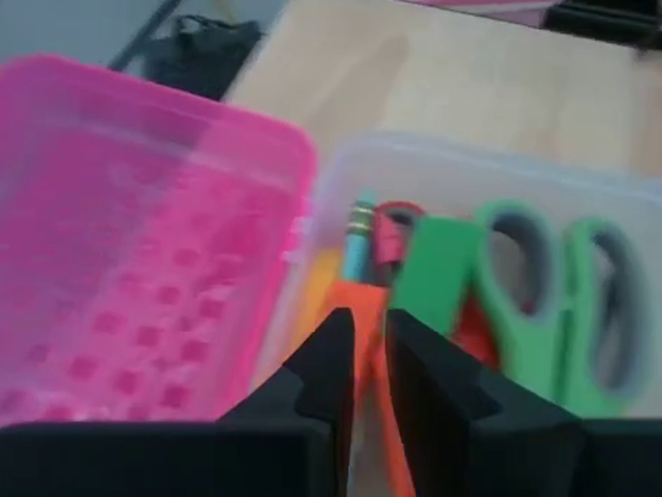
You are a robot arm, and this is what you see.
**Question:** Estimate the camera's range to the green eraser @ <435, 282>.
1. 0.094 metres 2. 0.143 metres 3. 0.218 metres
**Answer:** 2.

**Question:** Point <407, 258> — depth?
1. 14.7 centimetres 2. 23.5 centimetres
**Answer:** 1.

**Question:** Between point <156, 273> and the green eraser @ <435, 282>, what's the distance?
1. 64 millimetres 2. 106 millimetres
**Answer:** 2.

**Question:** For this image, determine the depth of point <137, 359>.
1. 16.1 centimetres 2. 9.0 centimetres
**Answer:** 1.

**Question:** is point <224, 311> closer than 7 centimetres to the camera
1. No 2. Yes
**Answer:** 1.

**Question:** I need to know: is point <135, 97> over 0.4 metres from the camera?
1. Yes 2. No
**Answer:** 2.

